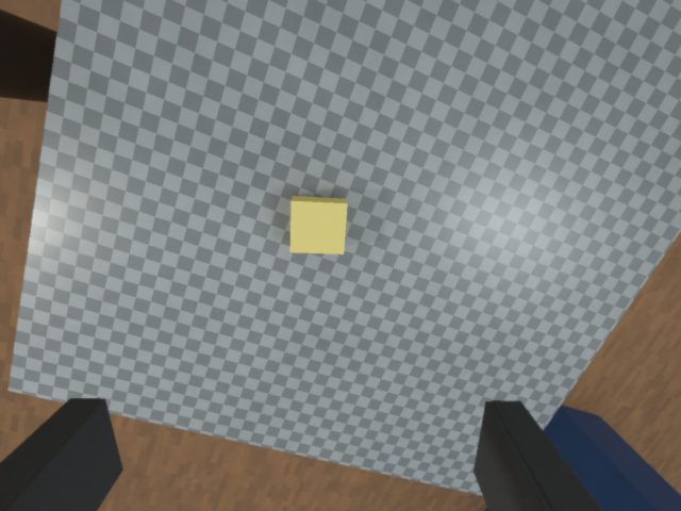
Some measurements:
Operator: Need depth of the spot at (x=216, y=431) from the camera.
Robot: 41.1cm
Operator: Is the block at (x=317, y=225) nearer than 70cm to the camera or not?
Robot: yep
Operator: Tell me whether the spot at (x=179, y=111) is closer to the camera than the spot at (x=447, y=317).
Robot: yep
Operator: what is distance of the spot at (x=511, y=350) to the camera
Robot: 40.9cm
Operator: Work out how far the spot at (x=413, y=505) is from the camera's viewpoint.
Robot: 144.1cm
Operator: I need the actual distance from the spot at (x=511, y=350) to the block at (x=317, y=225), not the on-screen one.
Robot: 27.2cm
